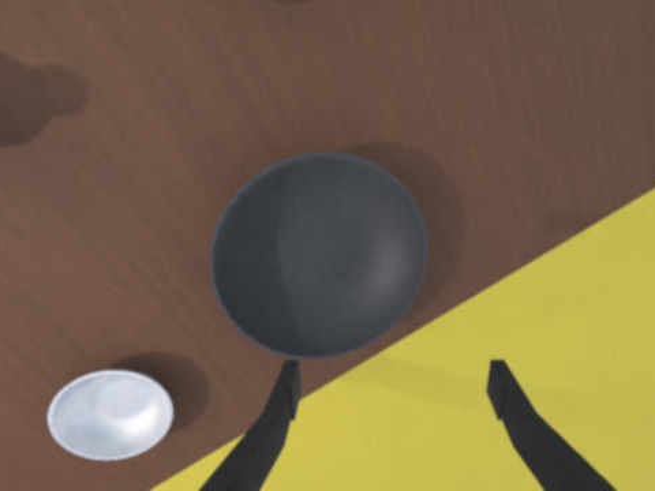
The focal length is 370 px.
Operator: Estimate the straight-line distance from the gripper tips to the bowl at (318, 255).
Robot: 21.7 cm
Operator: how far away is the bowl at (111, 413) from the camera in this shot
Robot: 35.5 cm
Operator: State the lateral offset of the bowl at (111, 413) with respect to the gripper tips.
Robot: 26.2 cm left
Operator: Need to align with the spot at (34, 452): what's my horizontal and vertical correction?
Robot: 33.0 cm left, 19.6 cm down
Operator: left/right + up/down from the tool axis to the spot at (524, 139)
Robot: 15.7 cm right, 7.8 cm up
